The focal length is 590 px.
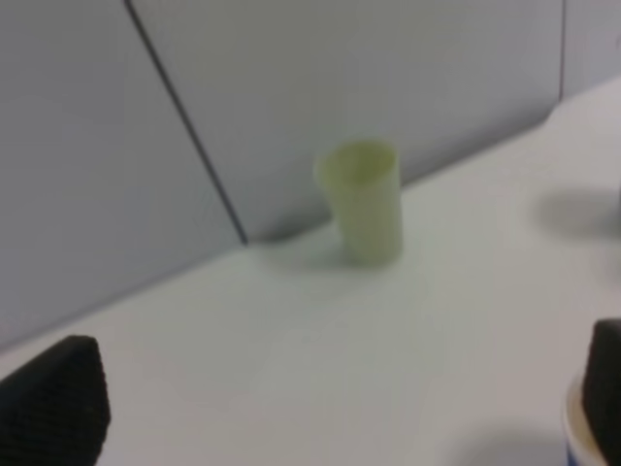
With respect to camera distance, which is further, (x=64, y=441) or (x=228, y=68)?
(x=228, y=68)

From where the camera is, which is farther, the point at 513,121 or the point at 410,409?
the point at 513,121

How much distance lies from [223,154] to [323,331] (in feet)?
0.597

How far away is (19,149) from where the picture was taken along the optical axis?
1.447 ft

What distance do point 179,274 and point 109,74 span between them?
0.625 feet

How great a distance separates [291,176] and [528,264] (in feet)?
0.738

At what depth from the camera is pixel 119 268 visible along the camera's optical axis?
534 mm

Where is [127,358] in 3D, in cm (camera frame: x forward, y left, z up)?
(46.5, 14.8, -9.6)

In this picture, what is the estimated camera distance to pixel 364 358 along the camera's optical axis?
41.1cm

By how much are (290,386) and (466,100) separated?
34.4 cm

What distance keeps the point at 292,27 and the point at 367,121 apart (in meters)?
0.122

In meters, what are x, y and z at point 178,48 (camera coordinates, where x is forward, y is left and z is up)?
(0.447, 0.104, 0.142)

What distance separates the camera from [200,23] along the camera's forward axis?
1.455 feet

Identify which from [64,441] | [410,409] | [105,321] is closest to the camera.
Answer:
[64,441]

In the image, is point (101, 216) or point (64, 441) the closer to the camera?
point (64, 441)

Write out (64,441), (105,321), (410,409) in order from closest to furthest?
1. (64,441)
2. (410,409)
3. (105,321)

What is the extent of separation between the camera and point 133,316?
502mm

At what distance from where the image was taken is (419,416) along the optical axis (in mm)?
366

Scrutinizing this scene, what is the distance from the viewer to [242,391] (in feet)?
1.346

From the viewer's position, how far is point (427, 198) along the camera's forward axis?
55.2 cm

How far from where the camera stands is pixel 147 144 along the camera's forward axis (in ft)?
1.568

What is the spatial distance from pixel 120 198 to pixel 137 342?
0.393 ft

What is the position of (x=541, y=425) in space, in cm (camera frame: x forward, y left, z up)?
(35.1, -13.4, -11.2)
